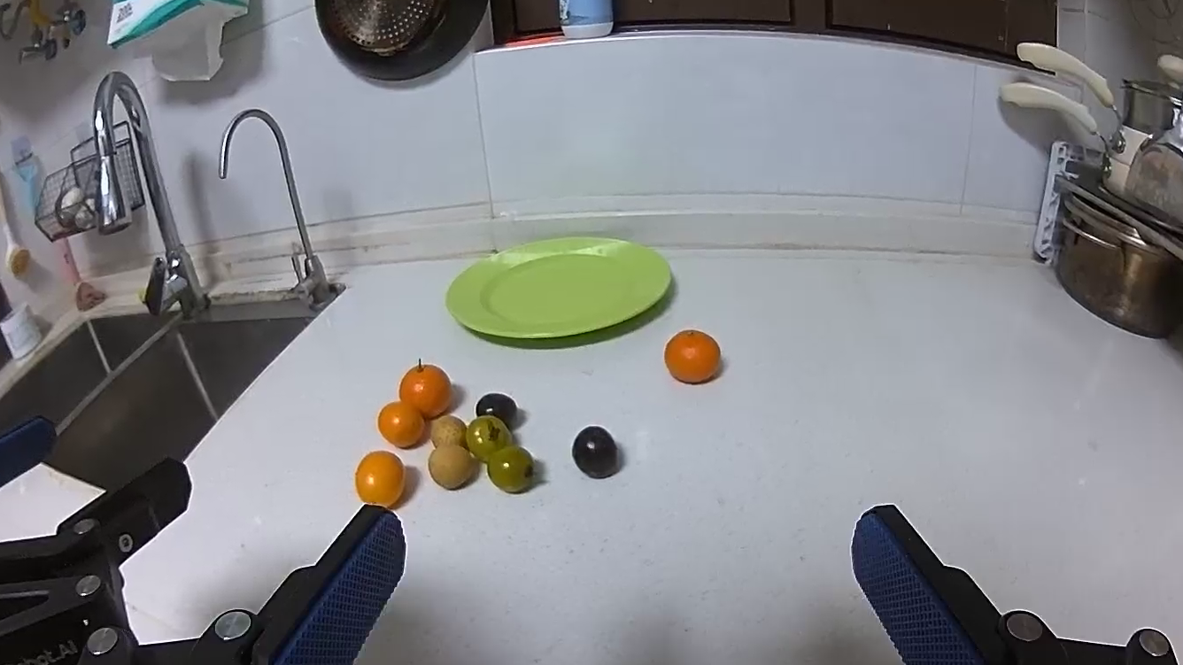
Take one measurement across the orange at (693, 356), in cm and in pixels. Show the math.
Real size ≈ 4.0 cm
Opposite edges: (664, 356), (720, 356)
Size in the image = 720 - 664 = 56 px
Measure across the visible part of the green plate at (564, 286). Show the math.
Real size ≈ 21.5 cm
Opposite edges: (447, 305), (670, 270)
Size in the image = √((670 - 447)² + (305 - 270)²) = 226 px
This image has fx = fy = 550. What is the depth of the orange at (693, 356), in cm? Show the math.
Depth = focal length · real size / size in the image = 550 · 4.0 / 56 = 39.3 cm
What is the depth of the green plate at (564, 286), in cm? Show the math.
Depth = focal length · real size / size in the image = 550 · 21.5 / 226 = 52.3 cm
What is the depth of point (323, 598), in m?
0.073
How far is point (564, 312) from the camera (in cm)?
49.5
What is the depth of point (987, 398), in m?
0.356
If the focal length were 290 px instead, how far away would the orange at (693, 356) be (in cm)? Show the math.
Depth = focal length · real size / size in the image = 290 · 4.0 / 56 = 20.7 cm
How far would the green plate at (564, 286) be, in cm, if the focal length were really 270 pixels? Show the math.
Depth = focal length · real size / size in the image = 270 · 21.5 / 226 = 25.7 cm
